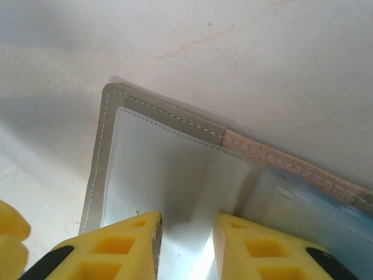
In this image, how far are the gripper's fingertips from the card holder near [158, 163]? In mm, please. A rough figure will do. 28 millimeters
